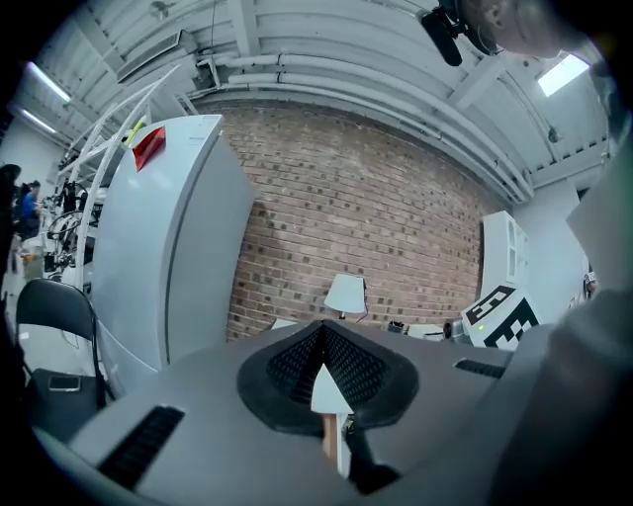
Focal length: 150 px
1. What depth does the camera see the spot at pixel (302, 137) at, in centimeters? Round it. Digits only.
100
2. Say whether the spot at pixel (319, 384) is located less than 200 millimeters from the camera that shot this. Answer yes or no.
No.
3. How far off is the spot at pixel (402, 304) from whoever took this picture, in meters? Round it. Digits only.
0.95
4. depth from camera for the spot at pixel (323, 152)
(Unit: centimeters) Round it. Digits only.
100
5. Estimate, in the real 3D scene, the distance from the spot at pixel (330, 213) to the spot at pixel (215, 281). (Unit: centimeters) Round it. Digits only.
76
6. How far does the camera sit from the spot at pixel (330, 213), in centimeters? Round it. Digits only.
96
